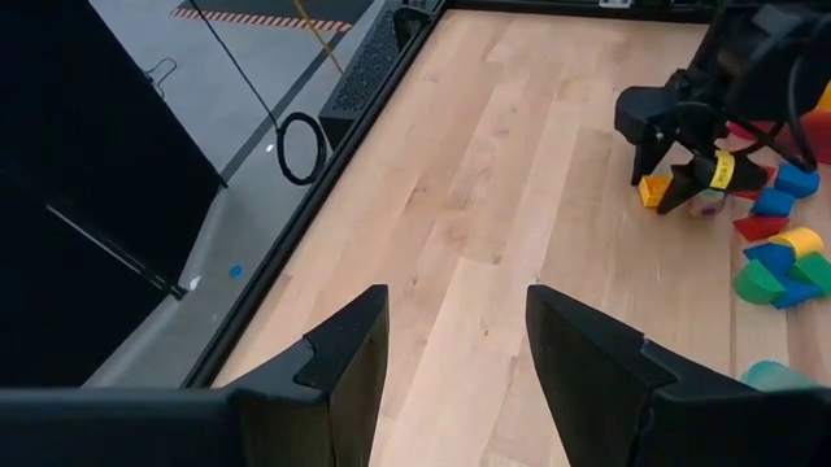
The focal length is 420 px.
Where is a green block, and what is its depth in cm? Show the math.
Position in the image: (757, 286)
Opposite edges: (744, 299), (770, 272)
Span in pixels = √((770 − 744)² + (299 − 272)²) = 37 px
Real span ≈ 3.5 cm
Distance from the camera = focal length × real span / span in pixels = 420 × 3.5 / 37 = 39.7 cm
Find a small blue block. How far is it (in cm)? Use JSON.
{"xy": [774, 201], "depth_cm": 45.9}
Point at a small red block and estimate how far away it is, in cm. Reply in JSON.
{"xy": [757, 227], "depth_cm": 45.9}
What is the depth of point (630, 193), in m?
0.519
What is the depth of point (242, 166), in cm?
193.9
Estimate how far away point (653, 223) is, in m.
0.490
